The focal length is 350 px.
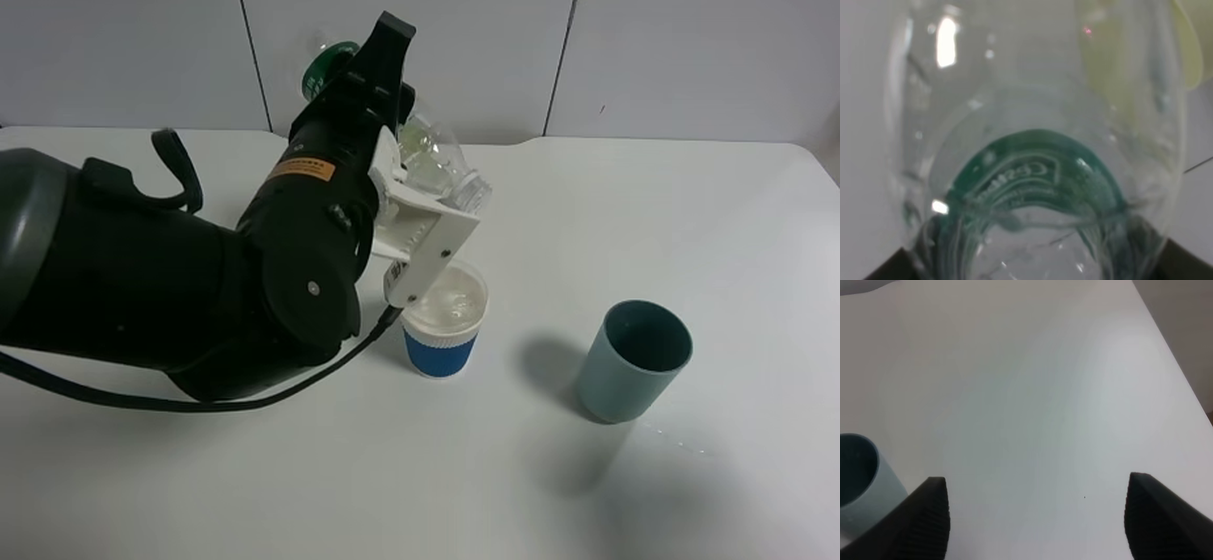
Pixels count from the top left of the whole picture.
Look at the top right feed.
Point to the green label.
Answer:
(1032, 158)

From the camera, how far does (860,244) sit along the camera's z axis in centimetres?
31.8
